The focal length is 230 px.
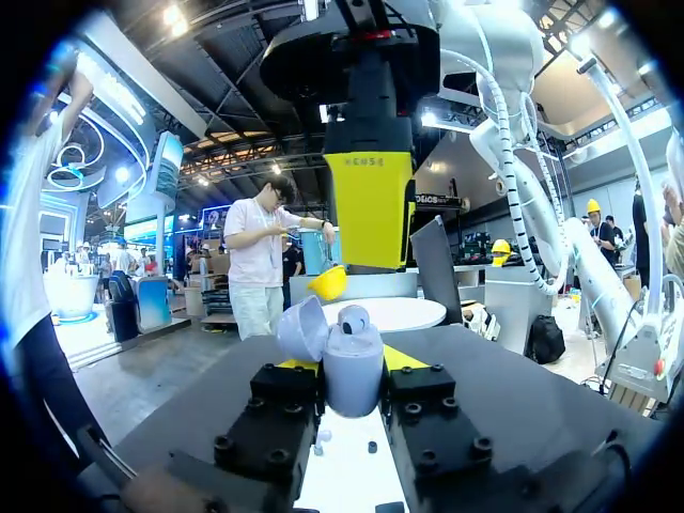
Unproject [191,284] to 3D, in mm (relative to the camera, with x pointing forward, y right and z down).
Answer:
(3171, -2779, 403)

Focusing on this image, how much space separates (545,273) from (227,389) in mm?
2313

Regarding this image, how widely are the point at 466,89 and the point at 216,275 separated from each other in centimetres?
508.8

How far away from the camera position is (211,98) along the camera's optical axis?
3.246 m

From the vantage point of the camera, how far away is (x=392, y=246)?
0.080 m

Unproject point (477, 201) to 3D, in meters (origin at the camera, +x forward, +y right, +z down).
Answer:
(4.845, 3.105, -1.495)

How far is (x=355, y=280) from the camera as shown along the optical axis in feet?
4.537

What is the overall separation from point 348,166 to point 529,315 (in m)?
2.087

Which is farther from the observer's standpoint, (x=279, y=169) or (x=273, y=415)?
(x=279, y=169)

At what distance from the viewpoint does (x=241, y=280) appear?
1.117 m

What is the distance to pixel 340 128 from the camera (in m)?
0.068

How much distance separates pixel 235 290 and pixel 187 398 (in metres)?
0.938

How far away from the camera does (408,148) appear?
61 millimetres

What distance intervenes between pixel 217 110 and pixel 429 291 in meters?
5.650

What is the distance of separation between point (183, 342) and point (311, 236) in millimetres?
2256

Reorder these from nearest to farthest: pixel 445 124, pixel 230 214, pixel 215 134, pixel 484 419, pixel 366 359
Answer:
pixel 366 359, pixel 484 419, pixel 230 214, pixel 445 124, pixel 215 134

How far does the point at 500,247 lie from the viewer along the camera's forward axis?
183.6 cm

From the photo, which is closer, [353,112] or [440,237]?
[353,112]

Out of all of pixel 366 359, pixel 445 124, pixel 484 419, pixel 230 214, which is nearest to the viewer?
pixel 366 359

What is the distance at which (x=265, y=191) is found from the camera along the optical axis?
124.6 centimetres

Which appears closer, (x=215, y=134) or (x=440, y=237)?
(x=440, y=237)

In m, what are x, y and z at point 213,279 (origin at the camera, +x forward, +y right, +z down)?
(3.073, -2.200, 0.283)

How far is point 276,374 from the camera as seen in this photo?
0.078m
